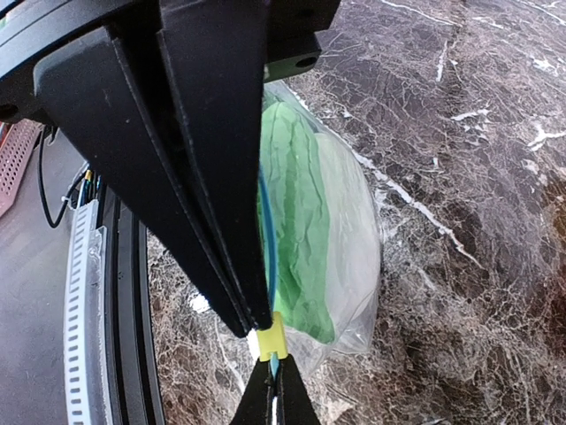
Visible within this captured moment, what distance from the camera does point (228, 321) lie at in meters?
0.07

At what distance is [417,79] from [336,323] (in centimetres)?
25.4

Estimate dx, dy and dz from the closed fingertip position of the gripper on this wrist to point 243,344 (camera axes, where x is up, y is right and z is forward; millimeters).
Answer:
(-37, -21, 98)

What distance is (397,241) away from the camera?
19.1 cm

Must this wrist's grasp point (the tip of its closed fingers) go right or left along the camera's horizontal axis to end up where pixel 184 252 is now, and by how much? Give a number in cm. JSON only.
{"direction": "left", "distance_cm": 1.9}

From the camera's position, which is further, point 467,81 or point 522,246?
point 467,81

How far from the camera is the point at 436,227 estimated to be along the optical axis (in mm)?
185

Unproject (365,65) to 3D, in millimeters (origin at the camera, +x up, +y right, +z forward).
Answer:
(158, 98, 291)

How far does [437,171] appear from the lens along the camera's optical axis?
0.20m

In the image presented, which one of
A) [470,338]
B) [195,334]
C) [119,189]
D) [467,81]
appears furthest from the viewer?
[467,81]

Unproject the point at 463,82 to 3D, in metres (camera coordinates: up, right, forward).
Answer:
(0.126, 0.183, 0.235)

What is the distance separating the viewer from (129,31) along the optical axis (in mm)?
47

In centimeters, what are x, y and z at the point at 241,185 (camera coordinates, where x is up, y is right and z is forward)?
(0.5, -0.6, 5.7)

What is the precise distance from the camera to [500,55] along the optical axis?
9.29 inches

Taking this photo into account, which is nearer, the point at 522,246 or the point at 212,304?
the point at 212,304

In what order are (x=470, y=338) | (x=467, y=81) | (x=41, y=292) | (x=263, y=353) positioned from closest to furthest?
(x=263, y=353) → (x=470, y=338) → (x=467, y=81) → (x=41, y=292)

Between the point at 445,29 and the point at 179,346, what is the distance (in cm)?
43.6

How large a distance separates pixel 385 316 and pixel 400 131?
15.1 centimetres

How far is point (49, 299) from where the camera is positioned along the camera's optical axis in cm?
28.1

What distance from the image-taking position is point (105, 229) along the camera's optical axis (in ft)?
0.98

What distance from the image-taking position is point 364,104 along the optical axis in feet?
0.86

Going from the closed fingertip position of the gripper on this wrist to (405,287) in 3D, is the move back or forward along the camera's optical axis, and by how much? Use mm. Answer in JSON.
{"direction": "forward", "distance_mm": 81}

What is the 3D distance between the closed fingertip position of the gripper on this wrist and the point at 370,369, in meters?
0.09

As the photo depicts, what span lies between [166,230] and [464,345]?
0.17 meters

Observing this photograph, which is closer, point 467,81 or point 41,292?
point 467,81

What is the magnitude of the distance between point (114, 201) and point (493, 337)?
37.7cm

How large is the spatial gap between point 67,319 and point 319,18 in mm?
340
